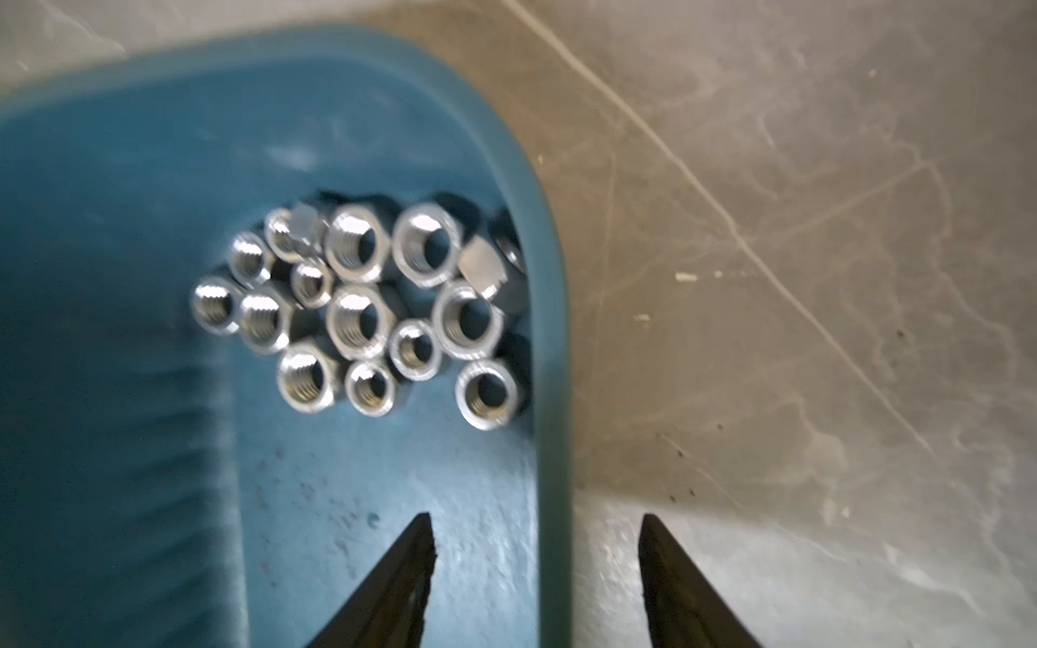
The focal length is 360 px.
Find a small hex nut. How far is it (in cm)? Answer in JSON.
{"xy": [491, 273], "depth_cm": 11.1}
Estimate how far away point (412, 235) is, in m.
0.124
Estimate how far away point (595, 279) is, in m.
0.122
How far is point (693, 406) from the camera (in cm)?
11.7
